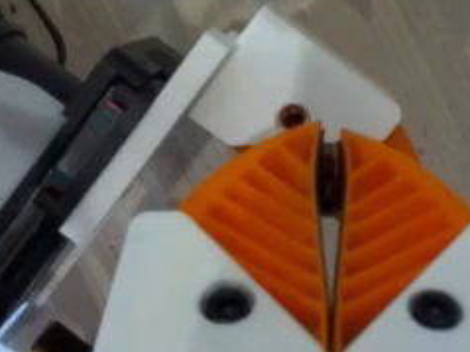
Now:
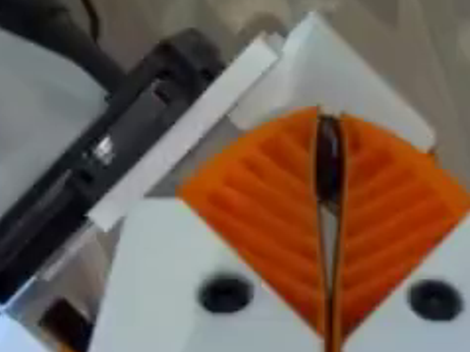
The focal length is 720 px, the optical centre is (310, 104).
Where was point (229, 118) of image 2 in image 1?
[190, 118]
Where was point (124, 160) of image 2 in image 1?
[89, 171]
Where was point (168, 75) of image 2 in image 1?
[121, 82]
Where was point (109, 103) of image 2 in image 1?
[66, 116]
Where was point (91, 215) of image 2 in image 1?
[63, 231]
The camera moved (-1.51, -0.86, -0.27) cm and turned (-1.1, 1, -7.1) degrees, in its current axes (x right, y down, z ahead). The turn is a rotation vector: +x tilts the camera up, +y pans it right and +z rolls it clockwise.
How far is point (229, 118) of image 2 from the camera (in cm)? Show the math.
Match in image 1: (190, 118)
Lens distortion: small
With the camera's turn undone = (190, 118) rotated by (1.1, -1, 7.1) degrees = (177, 88)
Shift in x = 177 - 229 = -52 px
Pixels from centre = 177 - 310 = -133 px
Depth = (focal length * move right - pixels from centre * move ahead) / shift = (720 * (-1.51) - (-133) * (-0.27)) / (-52) = (-1087.2 - 35.91) / (-52) = -1123.11 / (-52) = 21.6 cm
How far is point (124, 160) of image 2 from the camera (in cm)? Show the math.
Match in image 1: (89, 171)
Lens distortion: small
With the camera's turn undone = (89, 171) rotated by (1.1, -1, 7.1) degrees = (70, 129)
Shift in x = 70 - 124 = -54 px
Pixels from centre = 70 - 310 = -240 px
Depth = (focal length * move right - pixels from centre * move ahead) / shift = (720 * (-1.51) - (-240) * (-0.27)) / (-54) = (-1087.2 - 64.8) / (-54) = -1152 / (-54) = 21.3 cm
